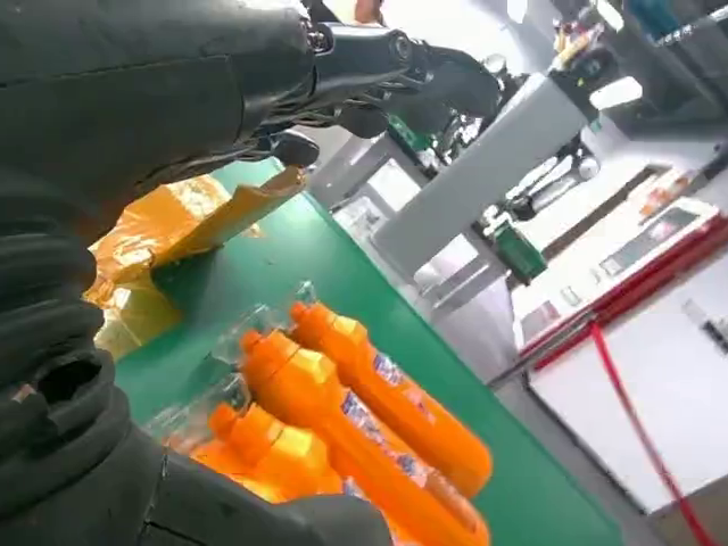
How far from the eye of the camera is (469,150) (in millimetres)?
1790

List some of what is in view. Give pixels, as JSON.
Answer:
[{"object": "sheet", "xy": [170, 228]}, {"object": "bottles", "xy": [362, 387]}]

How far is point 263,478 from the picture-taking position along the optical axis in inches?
14.17

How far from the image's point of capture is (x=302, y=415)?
40.2 cm

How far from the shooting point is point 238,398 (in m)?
0.40

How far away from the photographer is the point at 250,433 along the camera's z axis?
371 millimetres

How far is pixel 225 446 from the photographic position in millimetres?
366
